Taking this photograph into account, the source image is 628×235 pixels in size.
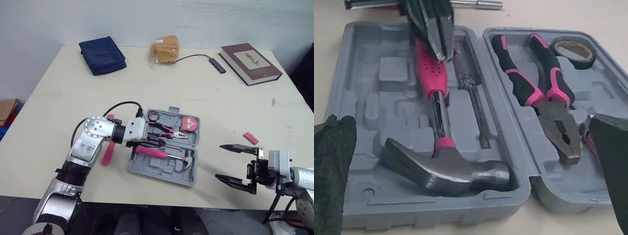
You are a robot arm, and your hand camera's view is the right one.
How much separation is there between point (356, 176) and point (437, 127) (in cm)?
5.9

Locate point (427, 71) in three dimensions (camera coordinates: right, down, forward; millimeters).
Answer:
(-33, -34, 251)

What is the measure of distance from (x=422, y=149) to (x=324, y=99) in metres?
0.09

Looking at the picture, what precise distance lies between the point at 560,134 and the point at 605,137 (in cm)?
14.0

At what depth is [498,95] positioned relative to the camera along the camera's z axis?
0.25 m

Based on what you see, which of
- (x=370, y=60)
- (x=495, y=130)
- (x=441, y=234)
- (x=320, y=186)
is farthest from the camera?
(x=370, y=60)

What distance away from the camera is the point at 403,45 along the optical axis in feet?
0.97

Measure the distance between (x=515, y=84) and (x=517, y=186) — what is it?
9.9cm

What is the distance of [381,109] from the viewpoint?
0.23 m

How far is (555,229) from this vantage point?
0.639ft

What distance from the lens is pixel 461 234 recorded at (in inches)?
7.20

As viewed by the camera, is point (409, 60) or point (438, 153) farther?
point (409, 60)

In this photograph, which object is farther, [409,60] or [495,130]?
[409,60]

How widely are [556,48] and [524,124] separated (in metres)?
0.13

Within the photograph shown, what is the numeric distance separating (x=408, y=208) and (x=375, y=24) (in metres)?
0.19

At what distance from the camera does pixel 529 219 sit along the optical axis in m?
0.20

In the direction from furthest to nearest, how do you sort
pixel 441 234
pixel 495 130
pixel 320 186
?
pixel 495 130 > pixel 441 234 > pixel 320 186

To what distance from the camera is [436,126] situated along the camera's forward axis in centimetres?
22.3

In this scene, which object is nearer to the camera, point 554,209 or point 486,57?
point 554,209

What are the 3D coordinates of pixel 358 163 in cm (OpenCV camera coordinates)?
(-6.7, 2.8, 19.8)

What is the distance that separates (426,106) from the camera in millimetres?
239

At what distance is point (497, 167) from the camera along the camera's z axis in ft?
0.65

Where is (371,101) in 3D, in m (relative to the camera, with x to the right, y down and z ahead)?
(-0.068, -0.011, 0.227)
